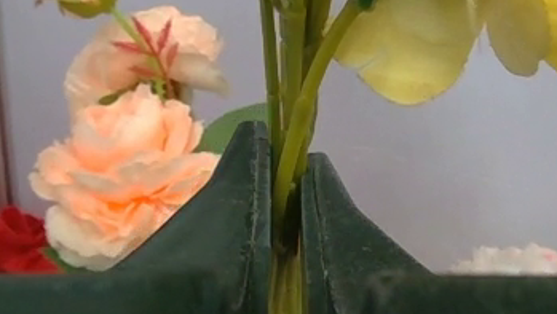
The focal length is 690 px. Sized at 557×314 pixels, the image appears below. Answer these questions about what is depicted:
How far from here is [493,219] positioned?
589 mm

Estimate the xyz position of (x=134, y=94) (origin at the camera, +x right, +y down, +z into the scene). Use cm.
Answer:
(-5.8, -2.6, 28.0)

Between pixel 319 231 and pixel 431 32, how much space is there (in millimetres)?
33

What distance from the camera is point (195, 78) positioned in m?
0.307

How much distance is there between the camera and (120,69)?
0.296 m

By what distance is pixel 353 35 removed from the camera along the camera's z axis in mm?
106

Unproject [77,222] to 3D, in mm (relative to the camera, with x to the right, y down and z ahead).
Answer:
(-73, 23, 258)

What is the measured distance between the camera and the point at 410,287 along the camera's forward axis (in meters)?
0.035

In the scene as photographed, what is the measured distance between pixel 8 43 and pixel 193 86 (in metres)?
0.361

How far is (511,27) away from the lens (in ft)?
0.282

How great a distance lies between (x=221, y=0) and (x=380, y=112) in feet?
0.512

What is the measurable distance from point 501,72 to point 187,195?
1.078 feet

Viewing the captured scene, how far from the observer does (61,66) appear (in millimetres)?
606

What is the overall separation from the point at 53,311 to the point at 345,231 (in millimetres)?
67

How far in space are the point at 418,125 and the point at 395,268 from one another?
482 millimetres

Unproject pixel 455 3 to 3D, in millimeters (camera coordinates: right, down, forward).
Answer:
(26, -22, 97)

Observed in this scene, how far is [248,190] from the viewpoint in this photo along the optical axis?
114 mm

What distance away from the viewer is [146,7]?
0.550 meters
